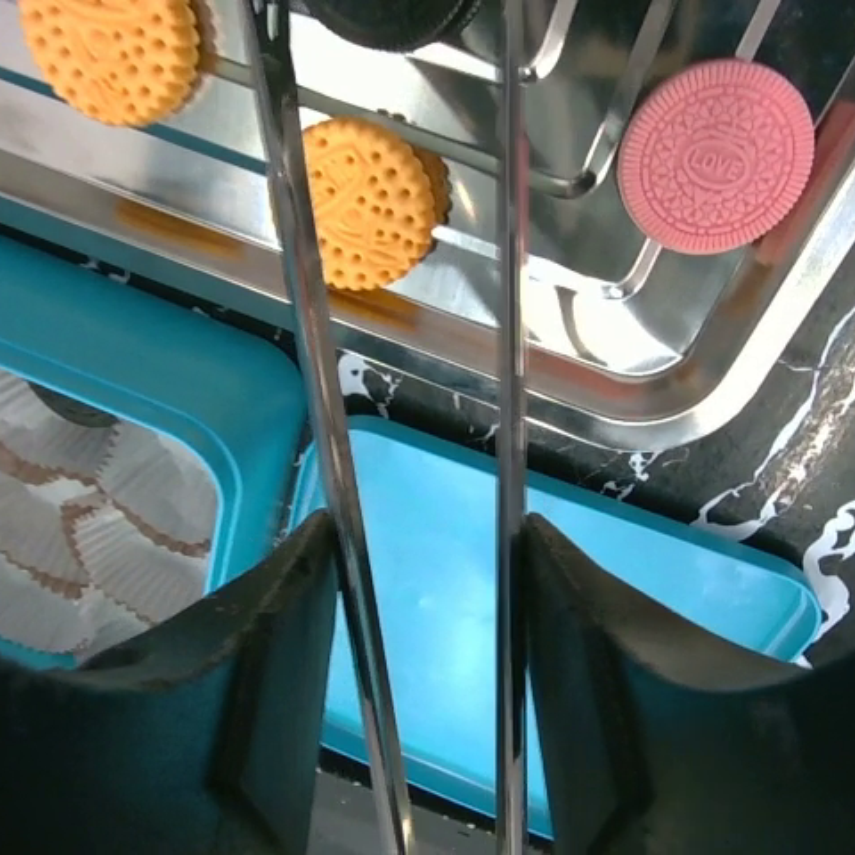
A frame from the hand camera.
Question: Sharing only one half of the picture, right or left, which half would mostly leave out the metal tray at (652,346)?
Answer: Left.

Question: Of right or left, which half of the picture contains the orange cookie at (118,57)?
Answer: Left.

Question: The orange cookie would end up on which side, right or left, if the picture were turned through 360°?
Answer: Left.

